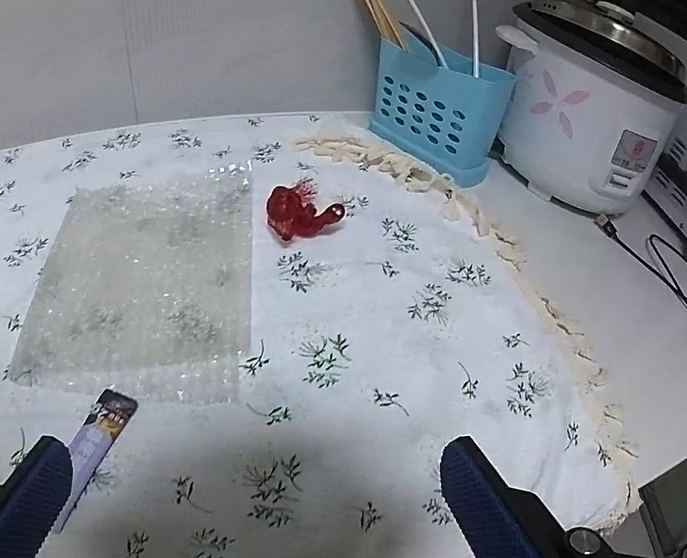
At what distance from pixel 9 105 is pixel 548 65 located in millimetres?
638

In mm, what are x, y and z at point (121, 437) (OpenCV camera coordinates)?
(-138, 100, 253)

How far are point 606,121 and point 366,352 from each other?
36.5 cm

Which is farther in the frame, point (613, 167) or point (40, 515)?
point (613, 167)

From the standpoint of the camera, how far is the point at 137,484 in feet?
0.768

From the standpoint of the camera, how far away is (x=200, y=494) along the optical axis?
9.39 inches

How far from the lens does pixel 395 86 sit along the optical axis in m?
0.504

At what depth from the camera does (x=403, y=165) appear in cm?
48.5

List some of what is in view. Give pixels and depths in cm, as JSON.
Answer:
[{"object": "rice cooker", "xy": [591, 107], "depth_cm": 42.1}, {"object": "blue utensil holder", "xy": [439, 111], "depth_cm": 47.7}, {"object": "crumpled red wrapper", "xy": [301, 210], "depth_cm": 40.9}, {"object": "purple wrapper", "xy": [100, 435], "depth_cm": 24.5}]

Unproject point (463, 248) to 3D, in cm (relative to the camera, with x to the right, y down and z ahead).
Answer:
(11.6, -3.0, 43.0)

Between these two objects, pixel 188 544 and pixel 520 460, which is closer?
pixel 188 544

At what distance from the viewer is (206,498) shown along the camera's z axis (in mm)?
238

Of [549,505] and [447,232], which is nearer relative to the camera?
[549,505]

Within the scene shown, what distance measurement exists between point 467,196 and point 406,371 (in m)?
0.229

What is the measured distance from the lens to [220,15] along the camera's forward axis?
46.3 centimetres

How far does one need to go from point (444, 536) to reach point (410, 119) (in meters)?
0.432

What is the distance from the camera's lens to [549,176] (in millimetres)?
501

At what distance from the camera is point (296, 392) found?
0.980 ft
